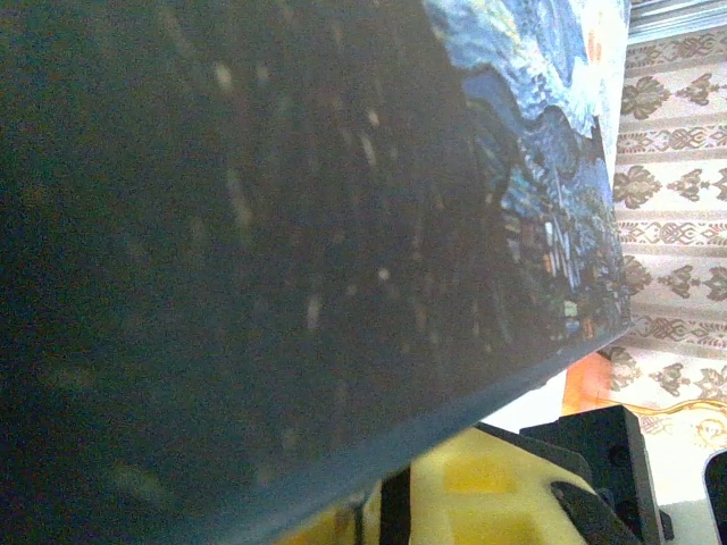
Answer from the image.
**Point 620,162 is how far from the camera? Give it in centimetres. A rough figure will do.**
Approx. 69 centimetres

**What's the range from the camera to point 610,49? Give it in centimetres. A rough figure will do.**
Approx. 57 centimetres

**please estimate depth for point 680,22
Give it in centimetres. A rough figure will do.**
Approx. 65 centimetres

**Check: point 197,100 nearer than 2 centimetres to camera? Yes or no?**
No

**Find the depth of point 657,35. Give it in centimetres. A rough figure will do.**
Approx. 67 centimetres

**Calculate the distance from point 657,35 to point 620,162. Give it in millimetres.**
Approx. 196 millimetres

